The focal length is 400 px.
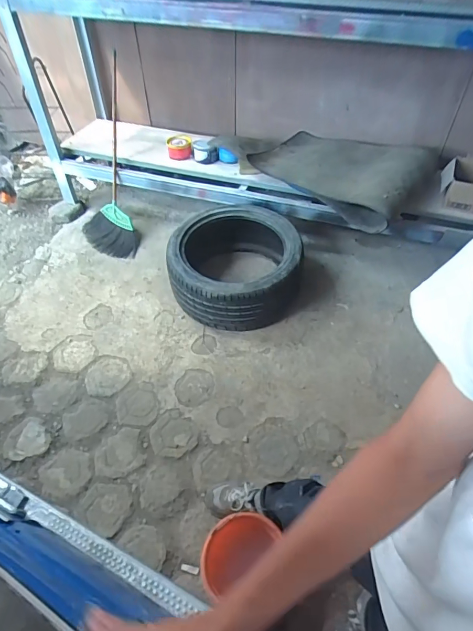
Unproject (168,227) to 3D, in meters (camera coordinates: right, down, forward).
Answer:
(-0.384, -0.493, 2.219)

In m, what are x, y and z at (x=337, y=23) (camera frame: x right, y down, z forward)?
(0.303, -0.871, 1.181)

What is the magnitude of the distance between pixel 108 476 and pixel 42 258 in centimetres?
130.6

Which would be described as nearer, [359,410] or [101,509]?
[101,509]

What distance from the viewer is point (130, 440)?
1.47 meters

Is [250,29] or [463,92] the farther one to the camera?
[463,92]

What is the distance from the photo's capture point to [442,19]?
1.07m

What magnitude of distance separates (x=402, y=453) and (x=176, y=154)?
2.00m

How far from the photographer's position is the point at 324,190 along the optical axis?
1.75 metres

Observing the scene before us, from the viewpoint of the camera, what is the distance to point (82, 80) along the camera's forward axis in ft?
7.31

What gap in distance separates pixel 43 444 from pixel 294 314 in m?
1.14

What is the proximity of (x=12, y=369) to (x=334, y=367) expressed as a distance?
1355 millimetres

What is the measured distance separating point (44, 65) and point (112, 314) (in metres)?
1.33

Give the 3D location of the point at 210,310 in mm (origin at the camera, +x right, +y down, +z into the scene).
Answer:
(-110, -21, 1681)

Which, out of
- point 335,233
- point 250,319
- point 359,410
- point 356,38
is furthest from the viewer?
point 335,233

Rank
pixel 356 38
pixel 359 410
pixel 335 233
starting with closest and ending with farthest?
1. pixel 356 38
2. pixel 359 410
3. pixel 335 233

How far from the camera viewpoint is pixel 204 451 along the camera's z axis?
56.82 inches

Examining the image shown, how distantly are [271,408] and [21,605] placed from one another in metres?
1.20

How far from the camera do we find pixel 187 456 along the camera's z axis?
4.680 feet

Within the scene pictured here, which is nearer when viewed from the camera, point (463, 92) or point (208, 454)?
point (208, 454)

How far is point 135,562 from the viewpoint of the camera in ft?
3.46

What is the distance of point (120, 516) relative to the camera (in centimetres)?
129.6

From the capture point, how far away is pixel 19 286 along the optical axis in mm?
1995
